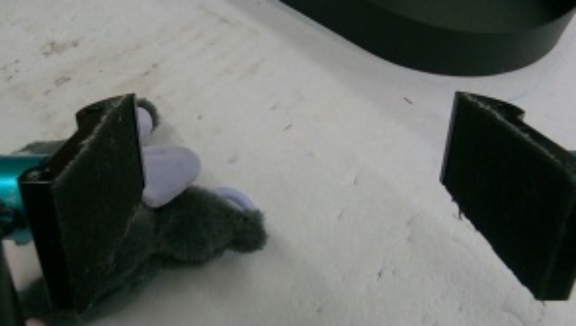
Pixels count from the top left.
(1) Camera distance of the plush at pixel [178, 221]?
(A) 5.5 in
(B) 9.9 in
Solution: (A) 5.5 in
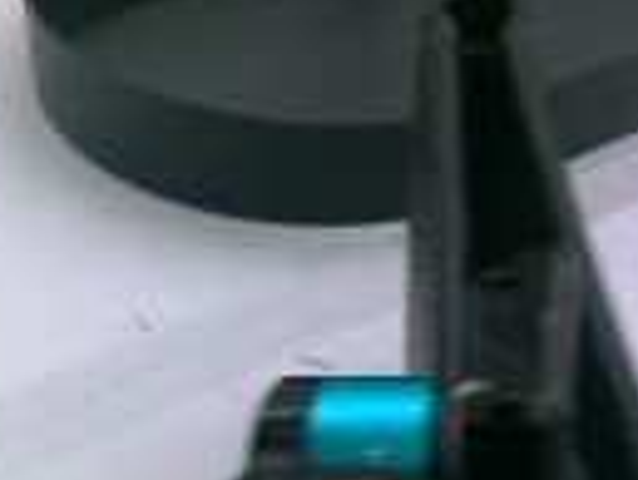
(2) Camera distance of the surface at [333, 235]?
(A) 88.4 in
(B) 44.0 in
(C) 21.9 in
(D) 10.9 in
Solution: (D) 10.9 in
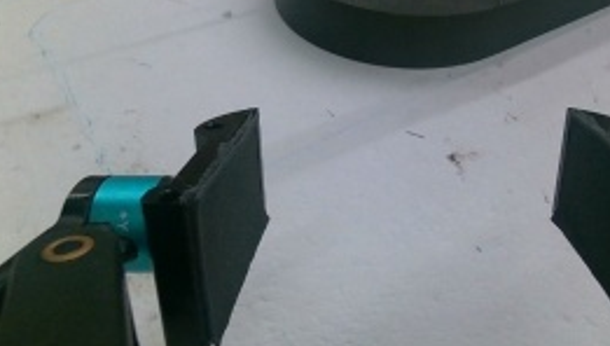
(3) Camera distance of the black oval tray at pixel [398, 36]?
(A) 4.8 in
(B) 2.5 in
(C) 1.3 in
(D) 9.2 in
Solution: (D) 9.2 in
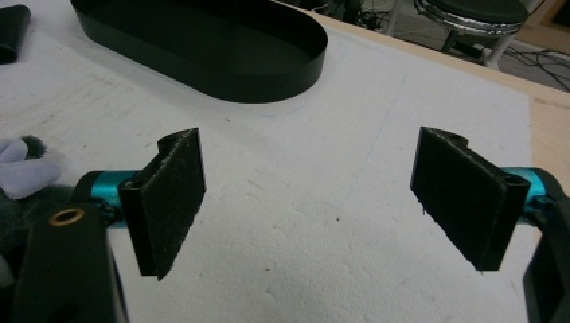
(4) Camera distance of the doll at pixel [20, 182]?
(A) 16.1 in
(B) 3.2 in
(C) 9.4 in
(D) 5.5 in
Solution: (D) 5.5 in
